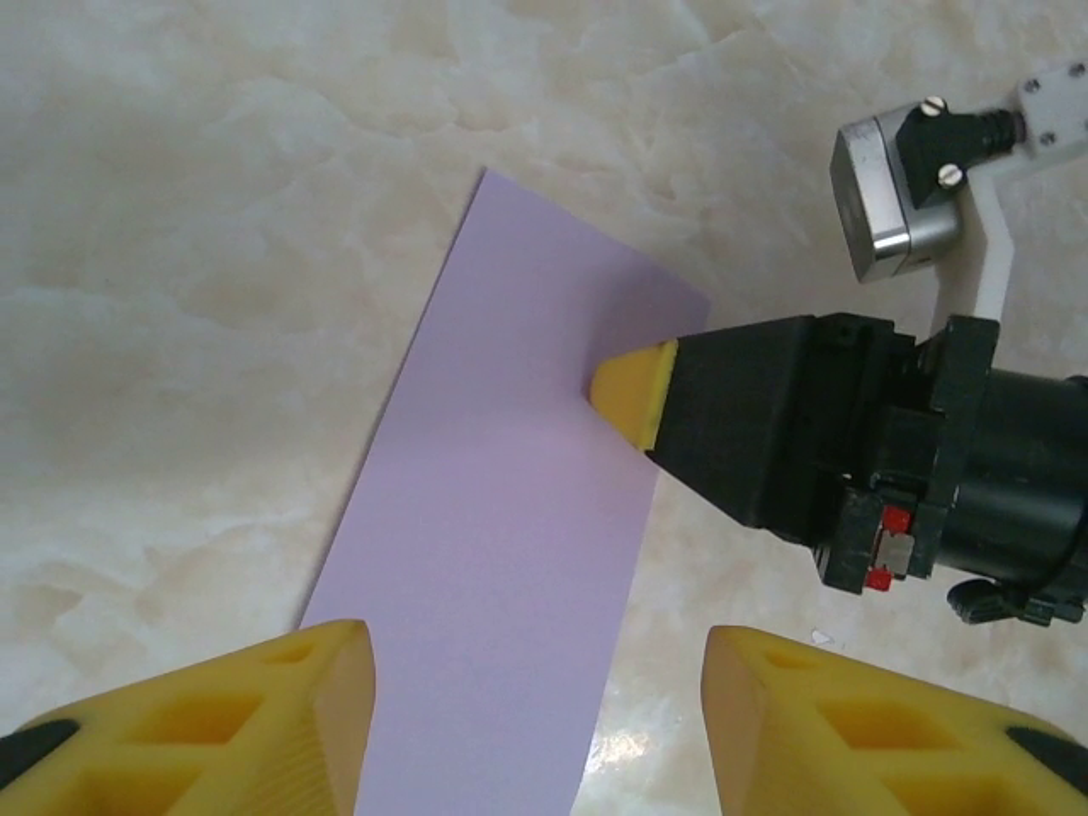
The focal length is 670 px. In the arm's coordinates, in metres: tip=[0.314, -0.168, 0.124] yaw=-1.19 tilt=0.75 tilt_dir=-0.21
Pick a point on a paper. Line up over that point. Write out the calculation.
Paper: pixel (485, 551)
Where the gripper would land: (360, 582)
Gap right in the image ≈ 0.038 m
Gap up in the image ≈ 0.009 m
Image right, in the arm's axes = (cos(yaw), sin(yaw)) = (cos(-1.19), sin(-1.19)) = (0.372, -0.928)
Image up, in the arm's axes = (-sin(yaw), cos(yaw)) = (0.928, 0.372)
Move = gap right × image right + gap up × image up = 0.038 × (0.372, -0.928) + 0.009 × (0.928, 0.372) = (0.022, -0.032) m
Goal = tip + move = (0.314, -0.168) + (0.022, -0.032) = (0.336, -0.200) m
Distance to move = √(0.022² + (-0.032)²) = 0.039 m
Lined up before moving (within 0.02 m)? 0.039 ≥ 0.02, so no
